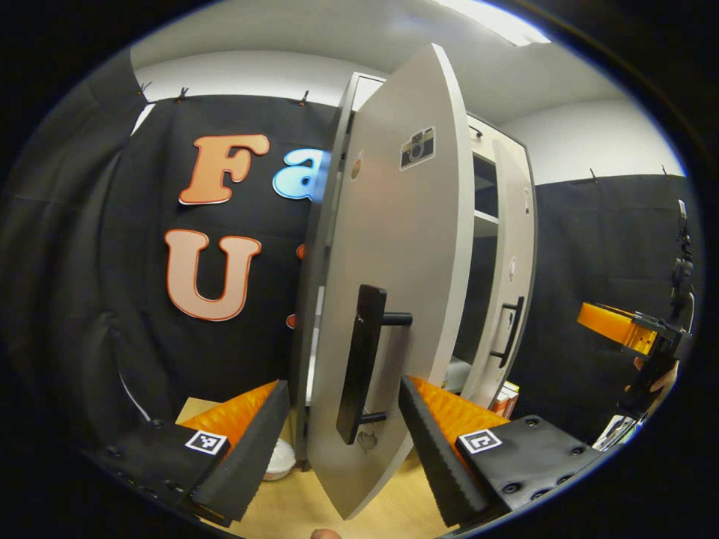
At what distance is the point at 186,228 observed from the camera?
1.967ft

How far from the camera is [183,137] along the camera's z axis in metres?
0.55

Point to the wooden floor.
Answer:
(390, 501)

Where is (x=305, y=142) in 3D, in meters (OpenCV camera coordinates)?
(-0.187, -0.518, 0.733)

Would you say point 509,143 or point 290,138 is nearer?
point 509,143

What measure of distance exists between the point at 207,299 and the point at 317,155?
667 millimetres

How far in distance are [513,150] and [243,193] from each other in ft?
2.73

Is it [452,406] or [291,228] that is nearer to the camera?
[452,406]

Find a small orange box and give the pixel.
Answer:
(506,400)

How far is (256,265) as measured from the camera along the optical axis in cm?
70.4

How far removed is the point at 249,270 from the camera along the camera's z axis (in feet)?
2.28

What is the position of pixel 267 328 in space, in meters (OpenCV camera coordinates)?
(-0.306, 0.226, 0.741)

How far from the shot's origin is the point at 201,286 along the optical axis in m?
0.64

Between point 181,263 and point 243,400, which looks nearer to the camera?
point 243,400

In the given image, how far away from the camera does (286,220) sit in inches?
28.61

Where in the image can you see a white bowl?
(276, 458)

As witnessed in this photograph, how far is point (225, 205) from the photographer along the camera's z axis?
2.107 feet

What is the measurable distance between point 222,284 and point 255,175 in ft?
1.35

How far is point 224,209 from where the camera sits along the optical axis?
64.3 centimetres

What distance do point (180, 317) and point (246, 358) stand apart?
28.1 centimetres
